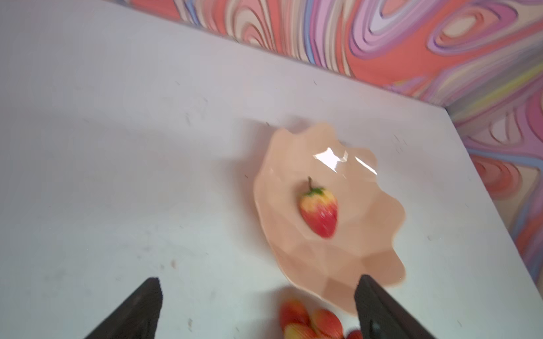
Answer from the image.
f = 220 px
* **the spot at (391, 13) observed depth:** 50.8 centimetres
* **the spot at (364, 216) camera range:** 38.8 centimetres
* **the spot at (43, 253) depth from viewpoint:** 21.3 centimetres
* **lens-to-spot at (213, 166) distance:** 33.2 centimetres
